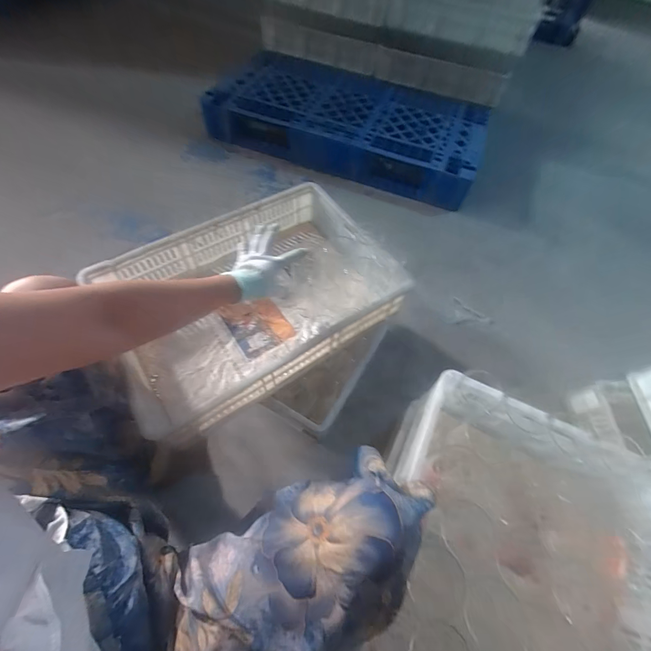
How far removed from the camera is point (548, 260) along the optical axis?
1390 millimetres

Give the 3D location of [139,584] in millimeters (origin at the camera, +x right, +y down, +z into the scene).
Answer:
(-201, 280, 345)

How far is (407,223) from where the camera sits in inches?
50.34

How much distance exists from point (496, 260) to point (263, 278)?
1102 millimetres

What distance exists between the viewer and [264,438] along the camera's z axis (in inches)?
31.38

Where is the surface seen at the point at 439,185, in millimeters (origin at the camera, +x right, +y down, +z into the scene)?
(464, -572, 1303)

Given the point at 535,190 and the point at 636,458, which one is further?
the point at 535,190

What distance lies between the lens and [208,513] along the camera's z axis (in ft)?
2.292

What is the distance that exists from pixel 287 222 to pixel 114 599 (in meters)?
0.809

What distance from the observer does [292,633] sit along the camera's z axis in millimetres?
314

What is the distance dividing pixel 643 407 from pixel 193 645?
37.62 inches

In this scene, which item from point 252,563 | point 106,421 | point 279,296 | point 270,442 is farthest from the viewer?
point 270,442

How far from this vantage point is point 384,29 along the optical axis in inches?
53.84

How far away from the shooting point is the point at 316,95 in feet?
4.952

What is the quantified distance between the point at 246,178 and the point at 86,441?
1.256 meters

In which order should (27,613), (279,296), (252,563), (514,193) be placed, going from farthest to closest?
(514,193)
(279,296)
(252,563)
(27,613)

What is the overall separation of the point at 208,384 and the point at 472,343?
2.553ft

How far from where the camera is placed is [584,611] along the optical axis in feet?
1.569

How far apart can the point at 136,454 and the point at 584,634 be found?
29.18 inches

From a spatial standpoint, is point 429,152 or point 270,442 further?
point 429,152

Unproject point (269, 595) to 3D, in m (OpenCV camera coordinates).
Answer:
(-0.059, 0.282, 0.334)

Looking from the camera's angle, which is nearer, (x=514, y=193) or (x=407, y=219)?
(x=407, y=219)

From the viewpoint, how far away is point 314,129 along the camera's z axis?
1.312 m
